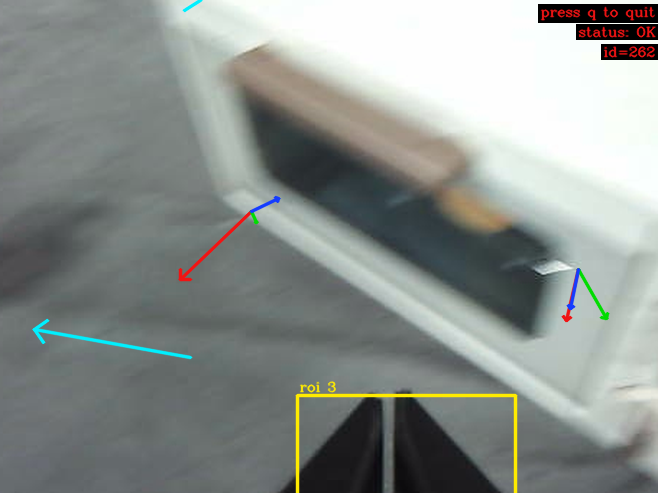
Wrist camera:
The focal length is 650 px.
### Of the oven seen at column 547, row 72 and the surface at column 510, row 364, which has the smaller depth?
the oven seen at column 547, row 72

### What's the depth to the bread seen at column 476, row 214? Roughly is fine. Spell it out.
thirty-one centimetres

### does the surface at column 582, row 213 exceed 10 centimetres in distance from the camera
yep

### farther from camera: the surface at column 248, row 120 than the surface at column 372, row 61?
yep

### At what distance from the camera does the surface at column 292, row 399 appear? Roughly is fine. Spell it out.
forty-two centimetres

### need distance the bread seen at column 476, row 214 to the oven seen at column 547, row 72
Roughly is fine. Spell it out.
seven centimetres

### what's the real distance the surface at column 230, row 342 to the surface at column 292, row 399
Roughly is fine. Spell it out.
six centimetres

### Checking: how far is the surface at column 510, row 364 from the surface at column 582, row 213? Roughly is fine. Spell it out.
fifteen centimetres

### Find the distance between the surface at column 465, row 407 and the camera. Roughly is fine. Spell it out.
forty centimetres

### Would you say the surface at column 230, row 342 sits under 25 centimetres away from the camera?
nope

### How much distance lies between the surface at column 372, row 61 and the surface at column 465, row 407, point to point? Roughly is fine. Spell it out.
twenty-two centimetres

